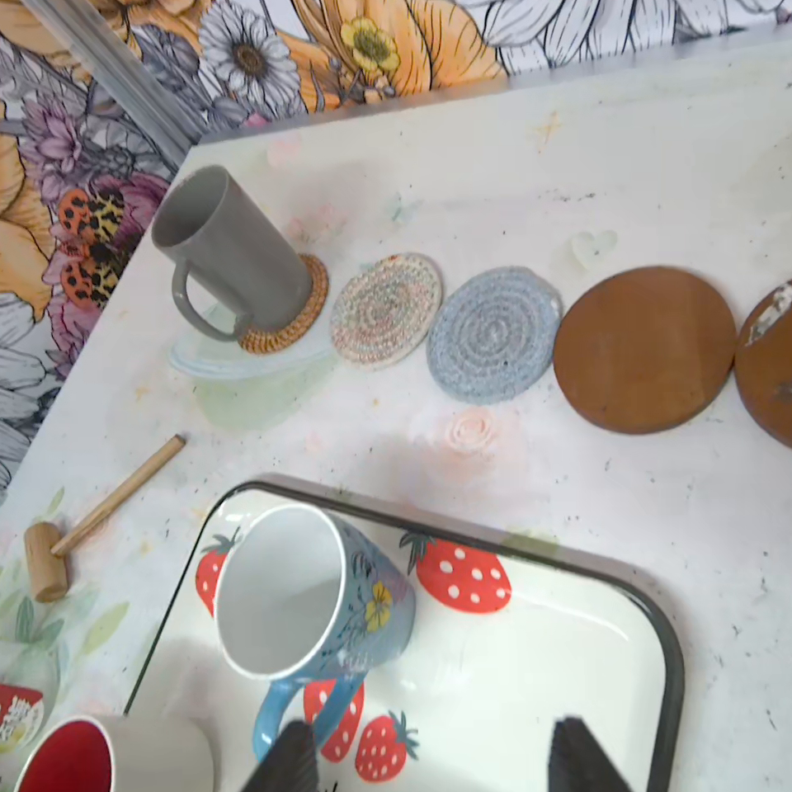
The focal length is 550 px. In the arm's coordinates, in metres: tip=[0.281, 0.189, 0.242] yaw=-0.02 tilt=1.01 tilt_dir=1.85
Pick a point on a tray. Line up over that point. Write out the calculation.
Tray: at (575, 652)
Where the gripper would land: (621, 741)
Error right in the image ≈ -0.018 m
Error up in the image ≈ 0.041 m
Image right, in the arm's axes = (cos(yaw), sin(yaw)) = (cos(-0.02), sin(-0.02)) = (1.000, -0.020)
Image up, in the arm's axes = (-sin(yaw), cos(yaw)) = (0.020, 1.000)
Move = error right · image right + error up · image up = -0.018 · (1.000, -0.020) + 0.041 · (0.020, 1.000) = (-0.017, 0.041) m
Target = tip + move = (0.281, 0.189) + (-0.017, 0.041) = (0.264, 0.230) m
Length of the move = √((-0.017)² + 0.041²) = 0.044 m
Lined up already (within 0.02 m)? 0.044 ≥ 0.02, so no
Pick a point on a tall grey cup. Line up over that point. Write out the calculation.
Tall grey cup: at (212, 229)
Where the gripper would land: (621, 741)
Error right in the image ≈ -0.234 m
Error up in the image ≈ 0.327 m
Image right, in the arm's axes = (cos(yaw), sin(yaw)) = (cos(-0.02), sin(-0.02)) = (1.000, -0.020)
Image up, in the arm's axes = (-sin(yaw), cos(yaw)) = (0.020, 1.000)
Move = error right · image right + error up · image up = -0.234 · (1.000, -0.020) + 0.327 · (0.020, 1.000) = (-0.227, 0.332) m
Target = tip + move = (0.281, 0.189) + (-0.227, 0.332) = (0.054, 0.521) m
Length of the move = √((-0.227)² + 0.332²) = 0.402 m
Lined up already (within 0.02 m)? 0.402 ≥ 0.02, so no
